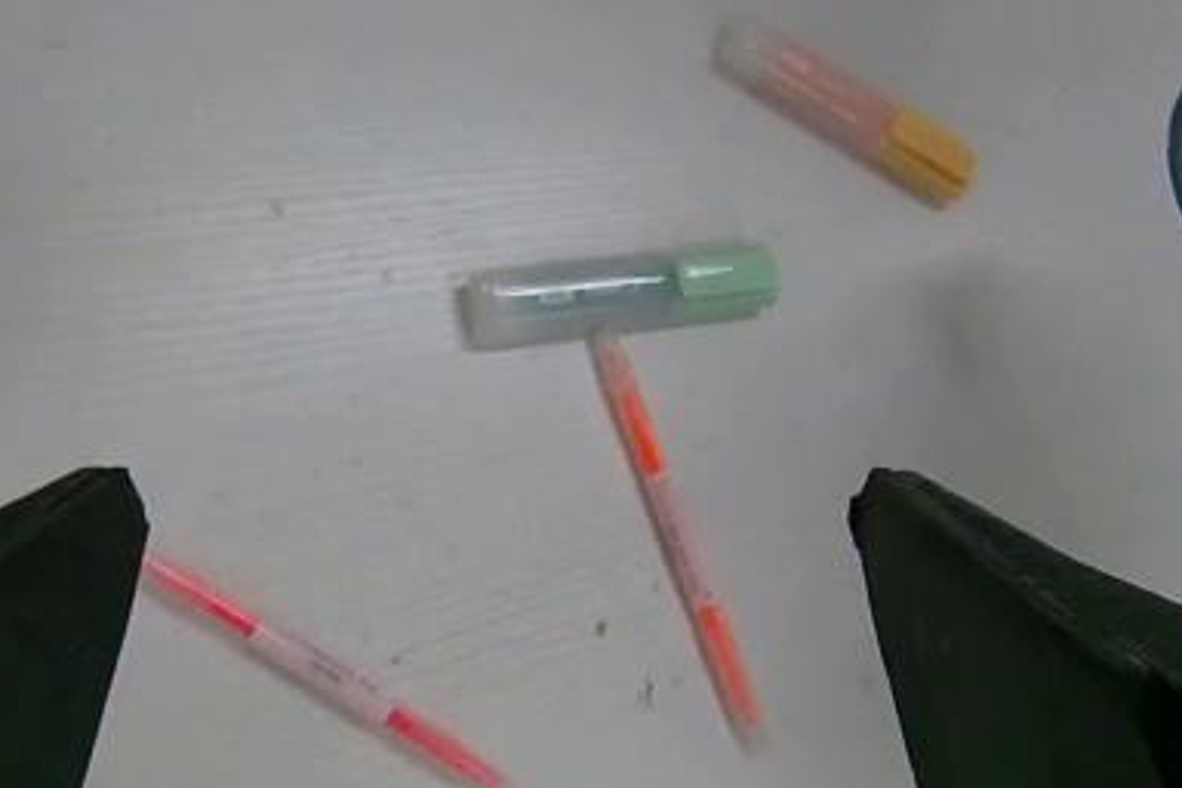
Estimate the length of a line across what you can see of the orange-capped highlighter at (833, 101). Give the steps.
Actual size ~ 11.6 cm
Endpoints: (721, 33), (967, 184)
Size in pixels = sqrt((967 - 721)**2 + (184 - 33)**2) = 289 px
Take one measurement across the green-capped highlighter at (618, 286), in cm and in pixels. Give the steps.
Actual size ~ 2.5 cm
Endpoints: (615, 257), (624, 330)
Size in pixels = sqrt((624 - 615)**2 + (330 - 257)**2) = 74 px
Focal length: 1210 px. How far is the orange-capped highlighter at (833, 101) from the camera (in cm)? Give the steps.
Distance = focal length * actual size / size in pixels = 1210 * 11.6 / 289 = 48.6 cm
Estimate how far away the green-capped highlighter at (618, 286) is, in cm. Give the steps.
Distance = focal length * actual size / size in pixels = 1210 * 2.5 / 74 = 40.9 cm
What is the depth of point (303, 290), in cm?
38.2
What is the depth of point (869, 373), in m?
0.461
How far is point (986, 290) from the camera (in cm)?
49.1
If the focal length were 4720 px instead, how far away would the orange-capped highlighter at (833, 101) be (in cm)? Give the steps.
Distance = focal length * actual size / size in pixels = 4720 * 11.6 / 289 = 189.5 cm
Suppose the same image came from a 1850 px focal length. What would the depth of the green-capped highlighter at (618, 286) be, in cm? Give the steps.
Distance = focal length * actual size / size in pixels = 1850 * 2.5 / 74 = 62.5 cm
